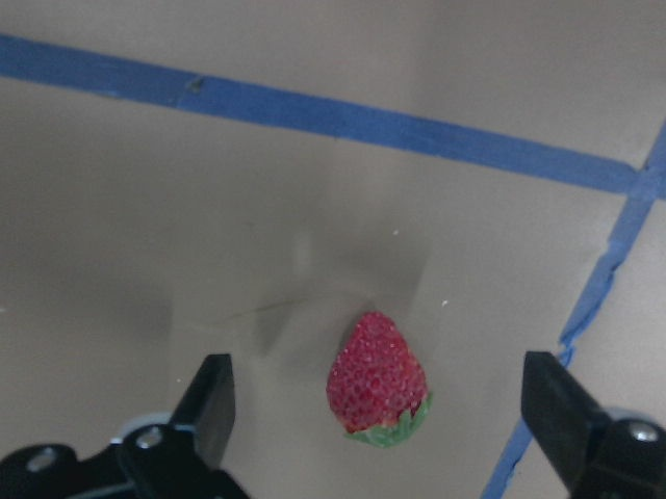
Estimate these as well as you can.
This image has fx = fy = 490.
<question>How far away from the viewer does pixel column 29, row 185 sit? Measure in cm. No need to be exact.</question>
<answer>13 cm.</answer>
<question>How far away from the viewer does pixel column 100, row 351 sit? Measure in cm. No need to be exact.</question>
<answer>15 cm.</answer>
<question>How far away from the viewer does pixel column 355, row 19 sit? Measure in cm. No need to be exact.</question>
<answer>12 cm.</answer>
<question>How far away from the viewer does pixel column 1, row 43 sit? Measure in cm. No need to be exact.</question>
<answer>12 cm.</answer>
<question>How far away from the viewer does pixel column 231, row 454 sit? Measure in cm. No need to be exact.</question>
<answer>18 cm.</answer>
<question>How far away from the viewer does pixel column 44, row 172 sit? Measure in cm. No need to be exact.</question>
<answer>13 cm.</answer>
